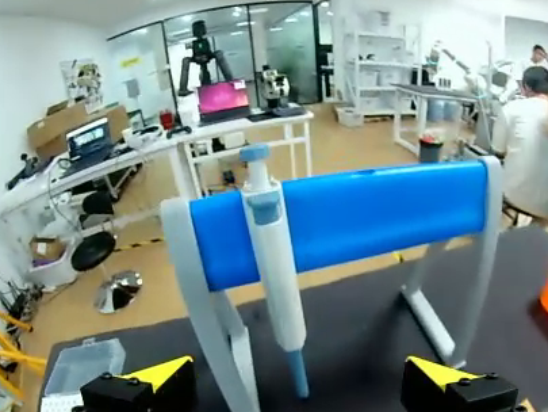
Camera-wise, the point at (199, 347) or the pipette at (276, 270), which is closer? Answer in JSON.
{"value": "pipette at (276, 270)"}
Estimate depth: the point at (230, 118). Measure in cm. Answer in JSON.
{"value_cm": 178}
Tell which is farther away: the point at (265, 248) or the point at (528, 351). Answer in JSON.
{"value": "point at (528, 351)"}
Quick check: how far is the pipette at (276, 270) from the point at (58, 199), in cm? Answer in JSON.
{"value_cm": 287}
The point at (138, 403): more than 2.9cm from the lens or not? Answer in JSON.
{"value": true}
